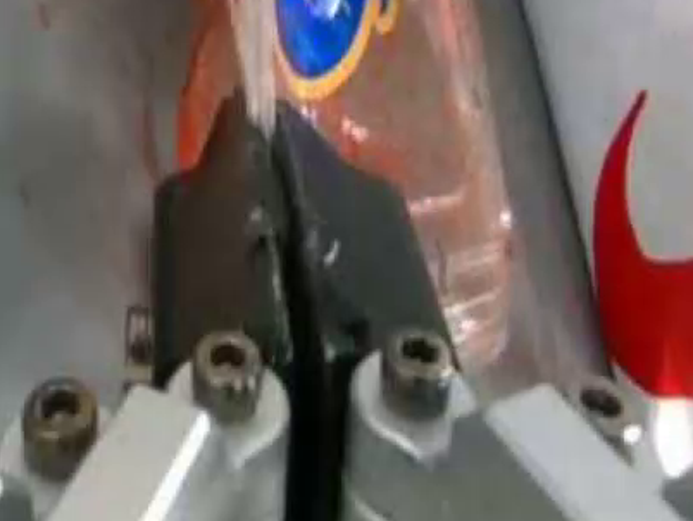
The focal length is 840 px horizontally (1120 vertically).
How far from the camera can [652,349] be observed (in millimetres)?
381

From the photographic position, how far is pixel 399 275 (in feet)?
0.390

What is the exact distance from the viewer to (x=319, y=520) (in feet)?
0.363

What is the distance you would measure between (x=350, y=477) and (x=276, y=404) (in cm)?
1.2

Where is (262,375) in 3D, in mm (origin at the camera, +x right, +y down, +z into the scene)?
(-10, 10, 100)

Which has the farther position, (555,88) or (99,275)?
(555,88)

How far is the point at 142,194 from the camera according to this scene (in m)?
0.152

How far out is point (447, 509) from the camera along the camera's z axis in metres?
0.096

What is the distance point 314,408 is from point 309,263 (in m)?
0.016

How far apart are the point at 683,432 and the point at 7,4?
0.328 metres

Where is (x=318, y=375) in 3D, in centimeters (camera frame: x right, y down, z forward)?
(-0.4, 1.1, 10.7)

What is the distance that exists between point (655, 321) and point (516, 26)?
0.373 ft

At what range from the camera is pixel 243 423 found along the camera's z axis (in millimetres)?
96

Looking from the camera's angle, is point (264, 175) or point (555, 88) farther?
point (555, 88)

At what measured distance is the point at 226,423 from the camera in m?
0.096

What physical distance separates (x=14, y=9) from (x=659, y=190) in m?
0.296

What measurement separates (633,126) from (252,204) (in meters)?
0.280

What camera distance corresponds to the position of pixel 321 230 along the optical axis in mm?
123

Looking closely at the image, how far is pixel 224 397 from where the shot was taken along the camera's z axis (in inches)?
3.73

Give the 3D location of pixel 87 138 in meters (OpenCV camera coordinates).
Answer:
(-0.045, -0.016, 0.141)
